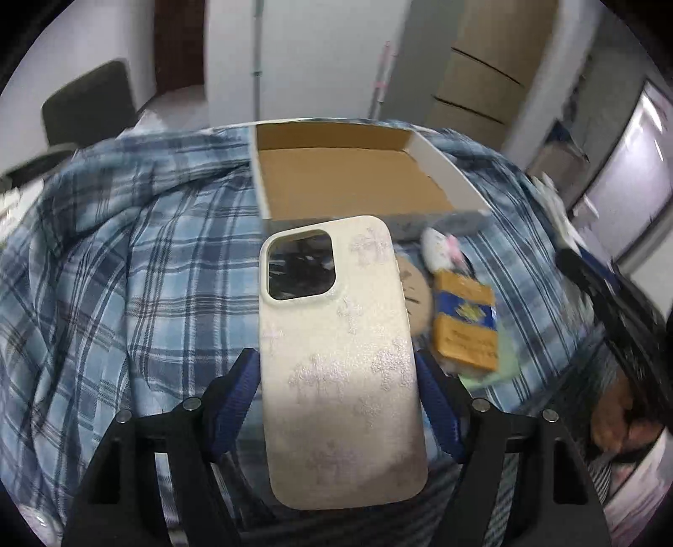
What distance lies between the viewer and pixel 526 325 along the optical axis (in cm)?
21.8

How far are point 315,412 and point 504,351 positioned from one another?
7.05 inches

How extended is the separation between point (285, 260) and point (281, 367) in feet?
0.194

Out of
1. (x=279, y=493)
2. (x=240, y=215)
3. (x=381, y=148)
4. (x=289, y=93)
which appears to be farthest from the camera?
(x=289, y=93)

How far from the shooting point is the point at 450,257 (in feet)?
0.707

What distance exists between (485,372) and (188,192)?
0.320 m

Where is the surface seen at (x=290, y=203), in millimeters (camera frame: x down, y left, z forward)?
(-80, 45, 244)

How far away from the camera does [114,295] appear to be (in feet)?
0.480

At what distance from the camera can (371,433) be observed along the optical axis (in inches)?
3.56

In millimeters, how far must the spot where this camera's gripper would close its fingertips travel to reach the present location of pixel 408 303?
81

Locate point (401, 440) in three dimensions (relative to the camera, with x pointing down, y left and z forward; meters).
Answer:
(0.062, -0.026, 0.088)

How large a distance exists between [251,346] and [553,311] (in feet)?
1.108

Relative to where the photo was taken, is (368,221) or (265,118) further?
(265,118)

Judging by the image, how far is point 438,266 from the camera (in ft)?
0.705

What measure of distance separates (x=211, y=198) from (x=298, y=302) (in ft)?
0.616

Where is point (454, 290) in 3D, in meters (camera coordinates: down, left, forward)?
(0.005, -0.097, 0.196)

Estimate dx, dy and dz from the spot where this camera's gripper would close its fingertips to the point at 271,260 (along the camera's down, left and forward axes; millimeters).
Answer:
(-48, 35, 8)

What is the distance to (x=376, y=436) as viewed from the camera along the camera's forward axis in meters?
0.090

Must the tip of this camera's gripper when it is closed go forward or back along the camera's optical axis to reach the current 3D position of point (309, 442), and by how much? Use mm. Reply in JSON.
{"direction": "back", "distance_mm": 39}

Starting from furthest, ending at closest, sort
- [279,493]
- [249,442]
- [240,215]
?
[240,215] → [249,442] → [279,493]

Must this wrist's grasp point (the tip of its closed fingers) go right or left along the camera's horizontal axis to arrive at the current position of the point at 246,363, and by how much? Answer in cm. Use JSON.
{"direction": "left", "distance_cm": 3.7}

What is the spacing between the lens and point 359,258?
12.7cm

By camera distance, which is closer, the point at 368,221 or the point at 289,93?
the point at 368,221

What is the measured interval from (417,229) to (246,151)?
0.226 m

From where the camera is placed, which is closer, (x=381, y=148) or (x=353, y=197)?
(x=353, y=197)

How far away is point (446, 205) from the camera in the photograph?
295 mm

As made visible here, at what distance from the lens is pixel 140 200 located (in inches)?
7.57
